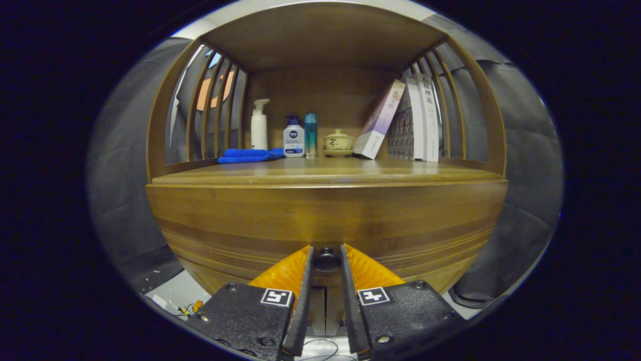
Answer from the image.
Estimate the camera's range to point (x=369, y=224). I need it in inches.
Roughly 5.2 inches

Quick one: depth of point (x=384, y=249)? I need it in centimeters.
Roughly 13.9 centimeters

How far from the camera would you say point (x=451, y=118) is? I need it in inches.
Roughly 9.3 inches

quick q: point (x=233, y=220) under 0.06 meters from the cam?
No

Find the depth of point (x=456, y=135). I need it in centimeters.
Roughly 22.9 centimeters

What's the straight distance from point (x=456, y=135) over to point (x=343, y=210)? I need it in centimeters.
Roughly 30.6 centimeters

